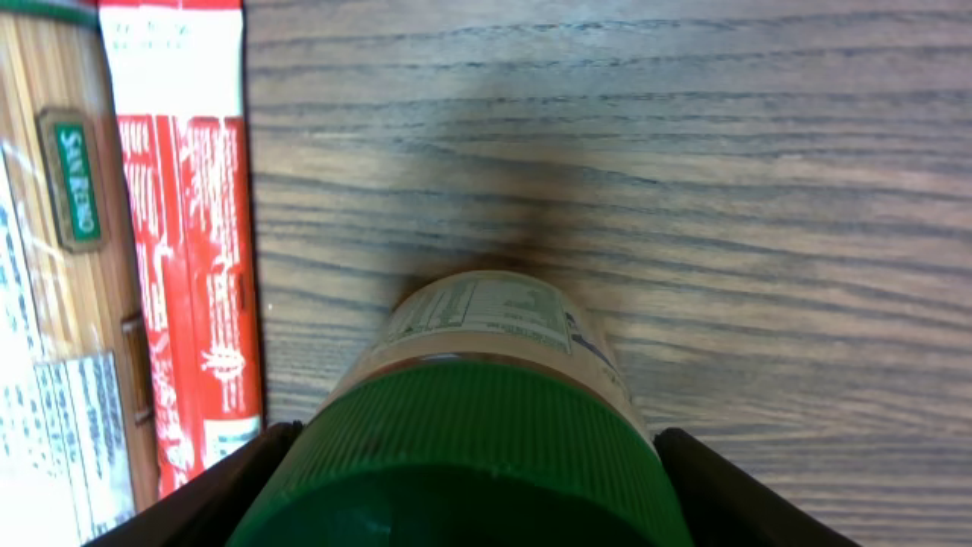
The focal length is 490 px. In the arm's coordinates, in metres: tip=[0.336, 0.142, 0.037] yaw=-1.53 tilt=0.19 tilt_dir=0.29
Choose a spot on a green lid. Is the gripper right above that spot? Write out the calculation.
Green lid: pixel (463, 453)
Spot straight below the gripper: (489, 357)
Error right in the picture ≈ 0.000 m
Error up in the picture ≈ 0.019 m (as if seen from straight overhead; perspective puts the point's pixel below the landing spot)
Picture right, in the arm's axes = (cos(yaw), sin(yaw)) = (cos(-1.53), sin(-1.53)) = (0.041, -0.999)
Picture up, in the arm's axes = (-sin(yaw), cos(yaw)) = (0.999, 0.041)
Move = error right · picture right + error up · picture up = 0.000 · (0.041, -0.999) + 0.019 · (0.999, 0.041) = (0.019, 0.001) m
Target = tip + move = (0.336, 0.142) + (0.019, 0.001) = (0.355, 0.143) m
Length of the move = √(0.019² + 0.001²) = 0.019 m
Lined up (within 0.02 m)? 0.019 < 0.02, so yes
